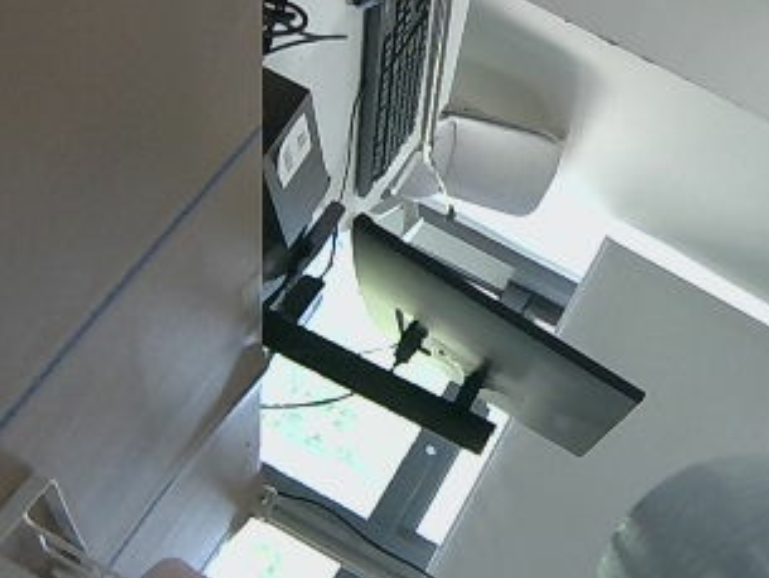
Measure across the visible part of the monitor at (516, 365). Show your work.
Actual span ~ 30.7 cm
Edges: (356, 262), (610, 426)
Span in the image = sqrt((610 - 356)**2 + (426 - 262)**2) = 302 px
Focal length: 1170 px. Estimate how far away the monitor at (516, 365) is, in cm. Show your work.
Distance = focal length * actual span / span in the image = 1170 * 30.7 / 302 = 118.9 cm
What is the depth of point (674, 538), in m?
0.218
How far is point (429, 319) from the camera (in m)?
1.218
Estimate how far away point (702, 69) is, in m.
2.453
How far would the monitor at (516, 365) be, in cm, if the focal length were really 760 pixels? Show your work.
Distance = focal length * actual span / span in the image = 760 * 30.7 / 302 = 77.3 cm
